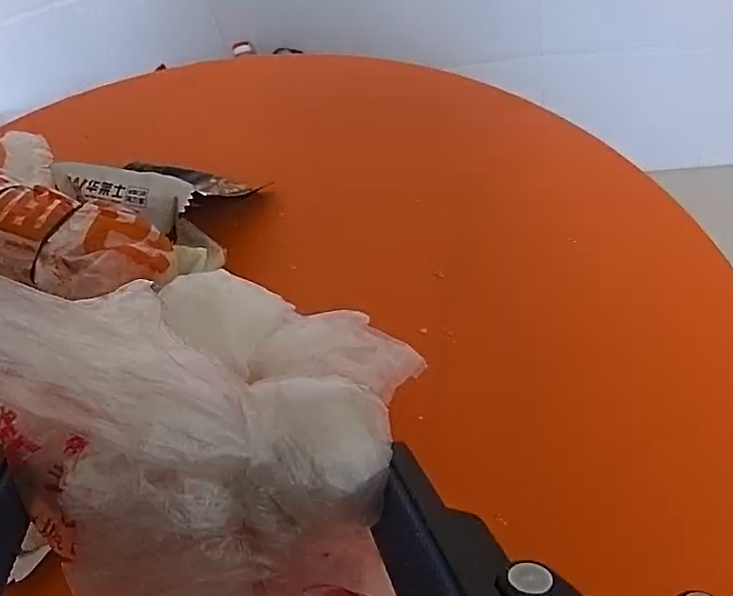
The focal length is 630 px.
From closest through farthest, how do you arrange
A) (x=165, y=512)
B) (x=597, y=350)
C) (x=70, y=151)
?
1. (x=165, y=512)
2. (x=597, y=350)
3. (x=70, y=151)

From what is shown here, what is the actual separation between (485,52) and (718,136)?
2.043 feet

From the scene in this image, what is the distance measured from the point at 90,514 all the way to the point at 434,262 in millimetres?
167

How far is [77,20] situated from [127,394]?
1.174 meters

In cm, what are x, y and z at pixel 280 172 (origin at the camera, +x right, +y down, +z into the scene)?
(-3.9, -5.9, 29.1)

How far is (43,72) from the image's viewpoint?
3.584ft

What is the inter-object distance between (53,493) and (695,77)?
1414 millimetres

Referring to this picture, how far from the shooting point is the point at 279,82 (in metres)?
0.356

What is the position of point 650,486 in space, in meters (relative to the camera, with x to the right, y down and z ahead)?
(0.086, 0.053, 0.165)

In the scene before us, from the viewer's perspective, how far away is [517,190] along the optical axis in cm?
26.1

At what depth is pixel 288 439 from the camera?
10.2 cm

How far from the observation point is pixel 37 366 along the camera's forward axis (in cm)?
9.9

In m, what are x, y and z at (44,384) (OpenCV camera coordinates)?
(-0.055, 0.015, 0.098)

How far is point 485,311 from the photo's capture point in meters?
0.218

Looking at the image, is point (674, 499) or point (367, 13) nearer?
point (674, 499)

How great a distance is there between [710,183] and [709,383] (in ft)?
4.429

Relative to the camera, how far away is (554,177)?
0.263 metres

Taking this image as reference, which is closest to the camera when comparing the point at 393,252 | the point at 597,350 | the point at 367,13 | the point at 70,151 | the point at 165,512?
the point at 165,512

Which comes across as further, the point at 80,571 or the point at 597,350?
the point at 597,350

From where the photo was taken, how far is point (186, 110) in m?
0.350

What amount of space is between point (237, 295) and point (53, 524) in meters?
0.074

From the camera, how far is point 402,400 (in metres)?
0.197

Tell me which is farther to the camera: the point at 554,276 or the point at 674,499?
the point at 554,276
